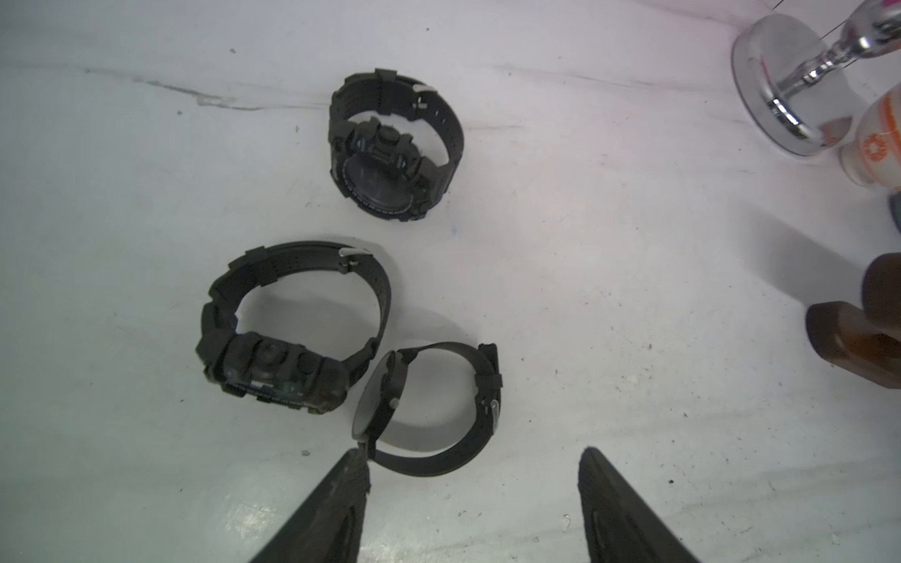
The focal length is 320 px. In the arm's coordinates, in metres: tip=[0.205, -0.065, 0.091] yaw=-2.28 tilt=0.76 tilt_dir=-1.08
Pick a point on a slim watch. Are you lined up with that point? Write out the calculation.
Slim watch: pixel (429, 404)
Spot straight below the gripper: (417, 417)
Offset right in the image: about 0.006 m
Offset up in the image: about 0.007 m
Image right, in the arm's axes = (cos(yaw), sin(yaw)) = (cos(-2.28), sin(-2.28)) = (-0.651, -0.759)
Image up, in the arm's axes = (-sin(yaw), cos(yaw)) = (0.759, -0.651)
Move = offset right * image right + offset up * image up = 0.006 * (-0.651, -0.759) + 0.007 * (0.759, -0.651) = (0.001, -0.009) m
New position = tip + move = (0.205, -0.065) + (0.001, -0.009) = (0.206, -0.074) m
Distance to move = sqrt(0.001^2 + (-0.009)^2) = 0.009 m
Lined up (within 0.02 m)? 0.009 < 0.02, so yes
